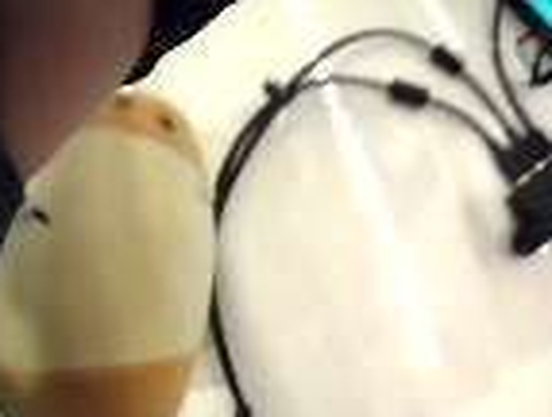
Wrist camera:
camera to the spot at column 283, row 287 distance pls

That's 0.150 m.

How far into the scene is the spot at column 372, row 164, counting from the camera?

About 0.166 m from the camera.

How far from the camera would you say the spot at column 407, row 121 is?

The depth is 0.173 m.

